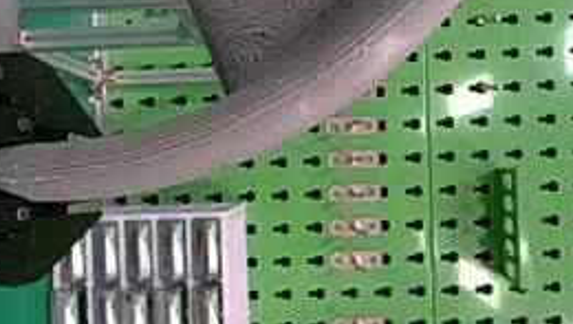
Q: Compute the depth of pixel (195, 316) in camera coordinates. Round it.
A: The camera is 0.56 meters from pixel (195, 316).
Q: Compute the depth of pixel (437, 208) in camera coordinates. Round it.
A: The camera is 0.70 meters from pixel (437, 208).
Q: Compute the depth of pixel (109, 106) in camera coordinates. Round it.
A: The camera is 0.73 meters from pixel (109, 106).
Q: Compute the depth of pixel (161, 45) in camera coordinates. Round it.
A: The camera is 0.49 meters from pixel (161, 45).
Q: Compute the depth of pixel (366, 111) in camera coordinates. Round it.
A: The camera is 0.71 meters from pixel (366, 111).
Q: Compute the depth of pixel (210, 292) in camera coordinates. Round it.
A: The camera is 0.56 meters from pixel (210, 292).
